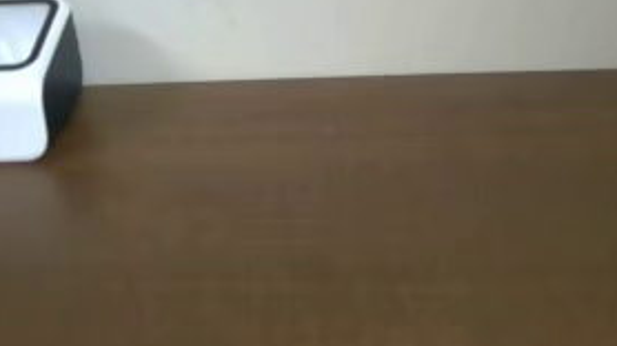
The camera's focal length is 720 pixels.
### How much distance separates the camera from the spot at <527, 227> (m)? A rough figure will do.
0.42 m.

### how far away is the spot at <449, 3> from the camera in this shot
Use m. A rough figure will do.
0.59 m.

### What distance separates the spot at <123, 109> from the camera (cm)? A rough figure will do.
59 cm.

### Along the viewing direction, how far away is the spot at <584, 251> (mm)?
399 mm.

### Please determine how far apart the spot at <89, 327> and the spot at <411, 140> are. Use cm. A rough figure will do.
26 cm.

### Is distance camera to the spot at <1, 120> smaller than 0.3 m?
No.

